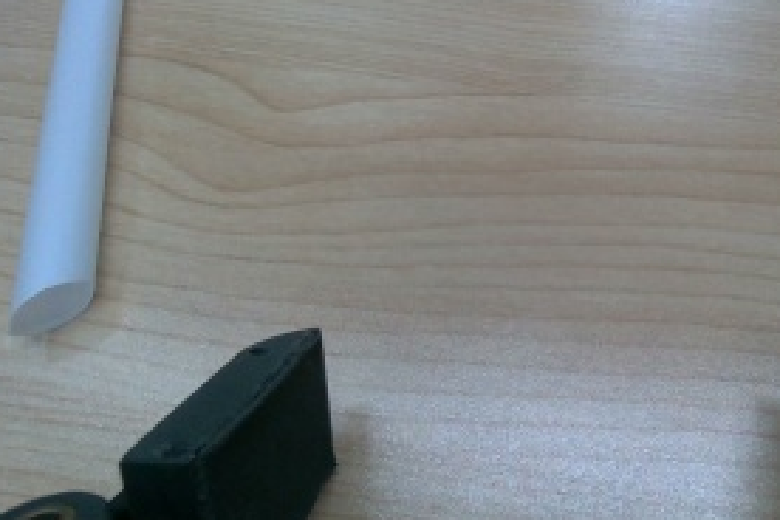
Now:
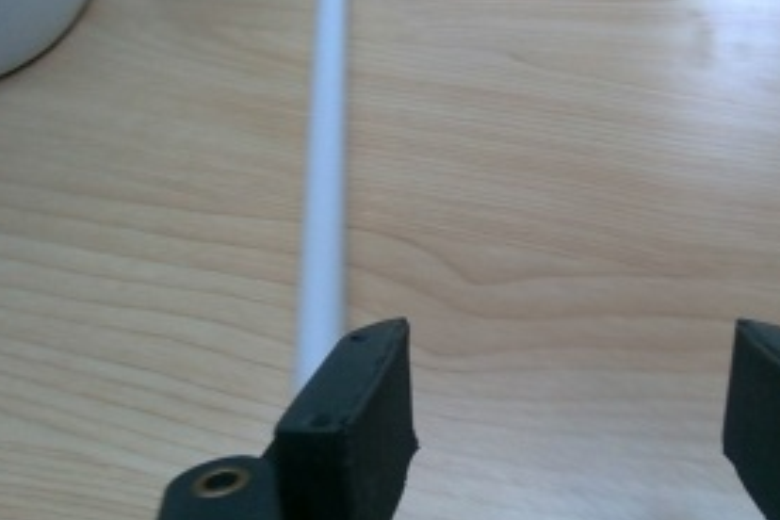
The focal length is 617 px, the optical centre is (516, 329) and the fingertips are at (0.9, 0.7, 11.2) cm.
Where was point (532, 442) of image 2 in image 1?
[335, 279]
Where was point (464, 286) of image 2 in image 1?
[266, 114]
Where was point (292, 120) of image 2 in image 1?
out of view
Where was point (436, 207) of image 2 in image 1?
[237, 30]
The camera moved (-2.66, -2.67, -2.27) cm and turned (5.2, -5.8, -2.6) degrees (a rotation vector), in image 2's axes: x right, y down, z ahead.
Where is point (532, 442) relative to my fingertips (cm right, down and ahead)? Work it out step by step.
Match in image 1: (335, 279)
Lens distortion: small
With the camera's turn undone = (335, 279) rotated by (-5.2, 5.8, 2.6) degrees = (403, 329)
Disparity in x = 403 - 532 = -129 px
Pixels from centre = 403 - 516 = -113 px
Depth = (focal length * move right - pixels from centre * move ahead) / disparity = (617 * (-2.66) - (-113) * (-2.27)) / (-129) = (-1641.22 - 256.51) / (-129) = -1897.73 / (-129) = 14.7 cm
Right of the camera = (x - centre x) * depth / focal length = (532 - 516) * 14.7 / 617 = 0.4 cm
Down from the camera = (y - centre y) * depth / focal length = (442 - 329) * 14.7 / 617 = 2.7 cm
From the fingertips = (right, down, depth) - fingertips = (0.4, 2.7, 14.7) - (0.9, 0.7, 11.2) = (-0.5, 2.0, 3.5) cm
Between the fingers? no
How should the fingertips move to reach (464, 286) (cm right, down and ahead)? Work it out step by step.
Match in image 1: (266, 114)
Lens distortion: small
With the camera's turn undone = (266, 114) rotated by (-5.2, 5.8, 2.6) degrees = (350, 172)
Disparity in x = 350 - 464 = -114 px
Pixels from centre = 350 - 516 = -166 px
Depth = (focal length * move right - pixels from centre * move ahead) / disparity = (617 * (-2.66) - (-166) * (-2.27)) / (-114) = (-1641.22 - 376.82) / (-114) = -2018.04 / (-114) = 17.7 cm
Right of the camera = (x - centre x) * depth / focal length = (464 - 516) * 17.7 / 617 = -1.5 cm
Down from the camera = (y - centre y) * depth / focal length = (286 - 329) * 17.7 / 617 = -1.2 cm
From the fingertips = (right, down, depth) - fingertips = (-1.5, -1.2, 17.7) - (0.9, 0.7, 11.2) = (-2.4, -1.9, 6.5) cm
Between the fingers? no
